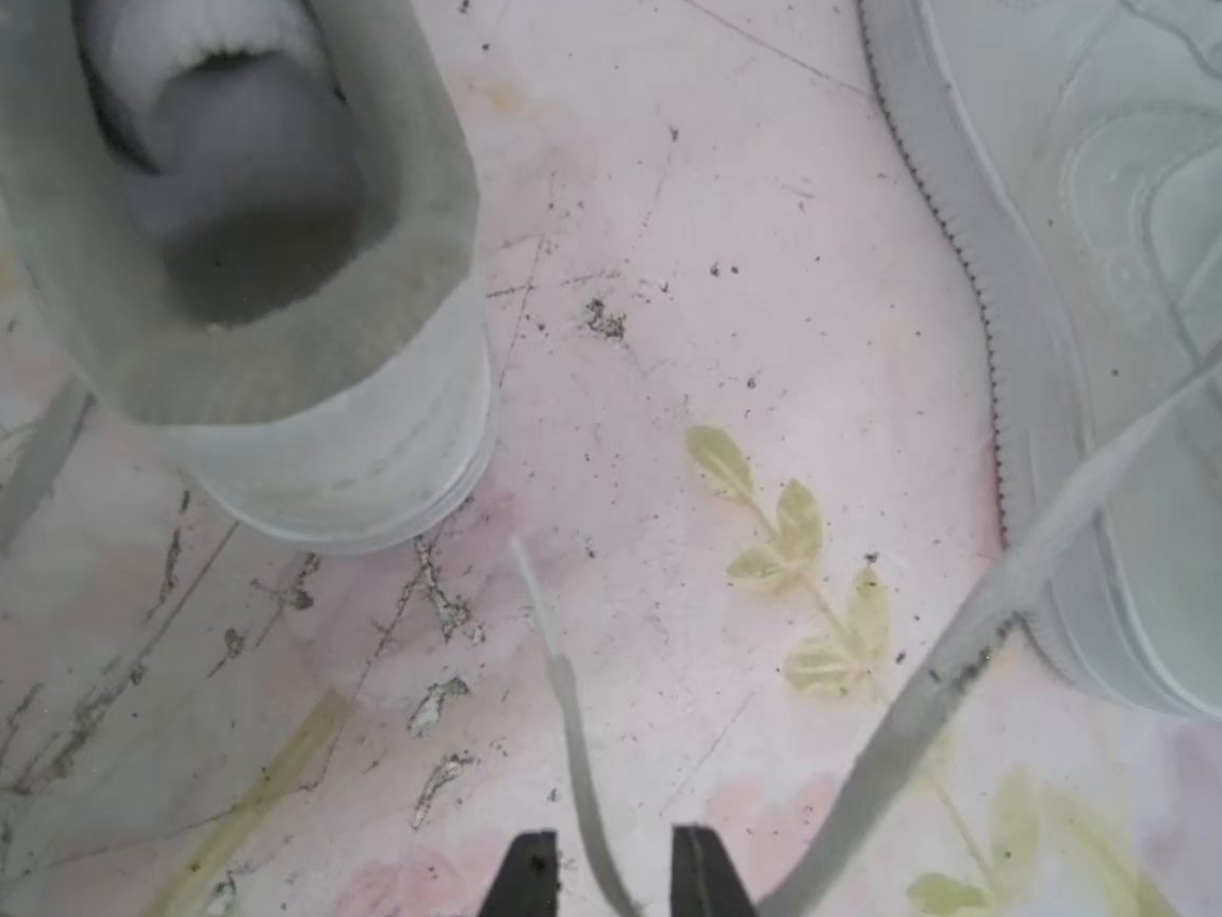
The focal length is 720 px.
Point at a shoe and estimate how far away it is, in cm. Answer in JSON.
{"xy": [326, 360], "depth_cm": 8.8}
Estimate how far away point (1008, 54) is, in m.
0.20
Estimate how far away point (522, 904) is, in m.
0.08
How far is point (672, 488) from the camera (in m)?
0.21
